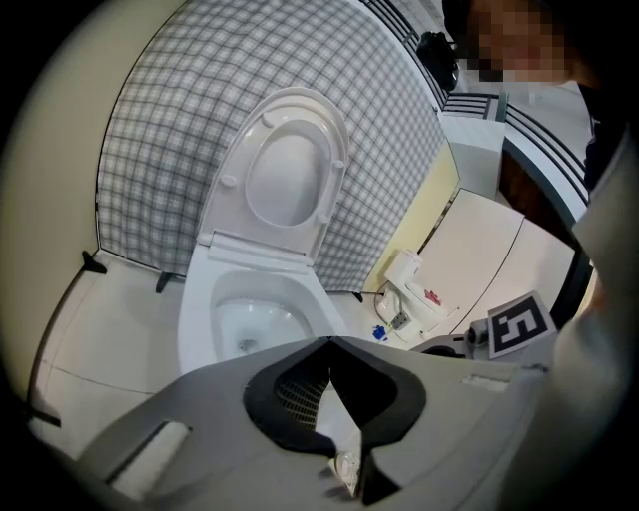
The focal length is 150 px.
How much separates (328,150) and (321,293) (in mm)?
441

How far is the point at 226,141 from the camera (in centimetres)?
43.5

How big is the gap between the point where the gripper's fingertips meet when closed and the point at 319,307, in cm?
28.6

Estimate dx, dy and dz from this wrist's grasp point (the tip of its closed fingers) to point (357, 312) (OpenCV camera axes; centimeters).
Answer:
(30.3, 41.8, 112.4)

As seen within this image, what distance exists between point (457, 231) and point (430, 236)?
1.114ft

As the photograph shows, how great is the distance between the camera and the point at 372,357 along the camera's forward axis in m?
0.067

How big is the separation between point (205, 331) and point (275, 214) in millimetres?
374

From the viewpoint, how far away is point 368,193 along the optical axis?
2.849 ft

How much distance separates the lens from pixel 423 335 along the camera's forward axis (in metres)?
1.338

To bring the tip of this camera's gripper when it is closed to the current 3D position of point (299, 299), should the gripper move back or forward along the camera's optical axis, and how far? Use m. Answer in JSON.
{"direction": "forward", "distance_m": 0.330}

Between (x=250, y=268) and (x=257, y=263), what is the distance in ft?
0.076

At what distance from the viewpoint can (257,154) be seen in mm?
312

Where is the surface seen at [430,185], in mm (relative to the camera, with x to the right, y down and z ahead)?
(1001, -671, 1129)

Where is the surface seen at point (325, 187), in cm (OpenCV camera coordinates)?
(1.4, -22.3, 44.8)

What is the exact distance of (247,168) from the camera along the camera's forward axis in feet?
1.042

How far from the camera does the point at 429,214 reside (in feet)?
4.426

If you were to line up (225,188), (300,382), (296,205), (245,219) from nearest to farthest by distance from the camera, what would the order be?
(300,382) → (225,188) → (245,219) → (296,205)

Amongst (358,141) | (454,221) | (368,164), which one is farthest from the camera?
(454,221)

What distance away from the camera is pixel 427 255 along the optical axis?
5.468 feet

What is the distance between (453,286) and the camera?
4.621ft

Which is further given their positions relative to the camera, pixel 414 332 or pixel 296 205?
pixel 414 332

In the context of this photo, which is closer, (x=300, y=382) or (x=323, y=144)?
(x=300, y=382)

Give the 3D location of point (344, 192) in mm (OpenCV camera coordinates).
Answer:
(128, -364, 785)

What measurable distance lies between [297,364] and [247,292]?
1.318ft

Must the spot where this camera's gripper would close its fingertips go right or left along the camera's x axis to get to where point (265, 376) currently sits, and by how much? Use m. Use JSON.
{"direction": "left", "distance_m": 0.031}

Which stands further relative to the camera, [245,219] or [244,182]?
[245,219]

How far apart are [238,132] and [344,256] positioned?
0.932 metres
